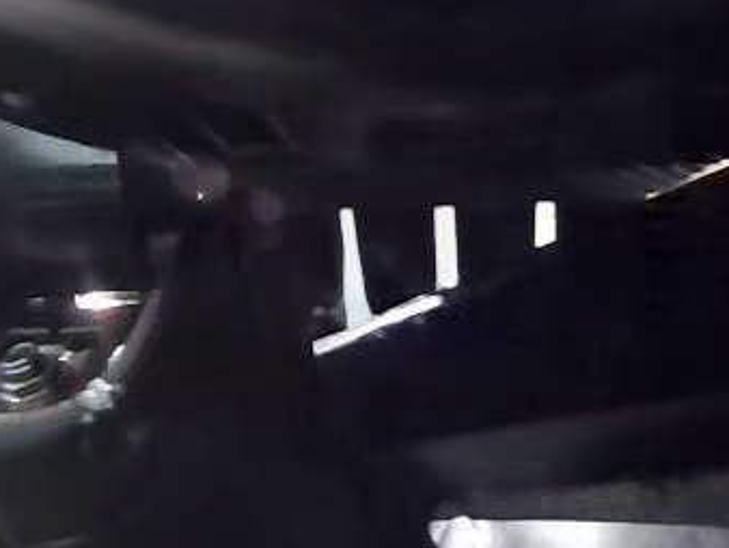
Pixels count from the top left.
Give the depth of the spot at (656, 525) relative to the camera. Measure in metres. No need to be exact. It's roughly 0.09 metres from the lens.
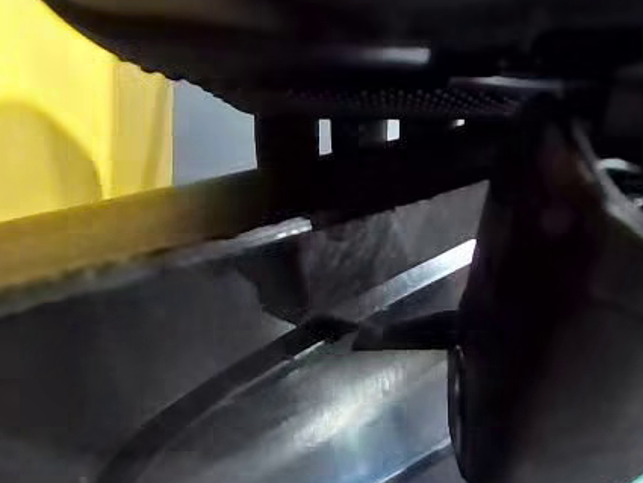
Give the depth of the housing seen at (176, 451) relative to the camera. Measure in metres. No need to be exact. It's roughly 0.09 metres from the lens.
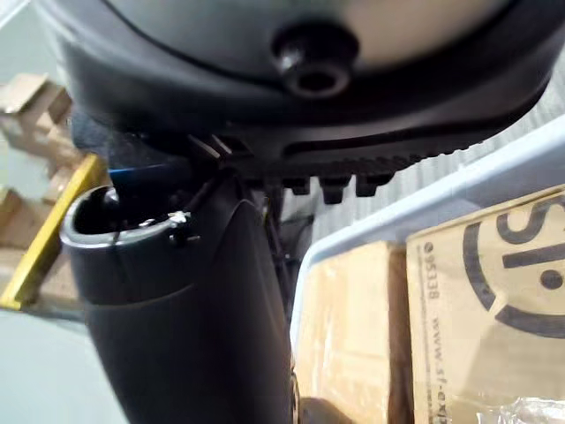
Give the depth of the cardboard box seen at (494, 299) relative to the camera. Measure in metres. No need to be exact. It's roughly 0.16 metres from the lens.
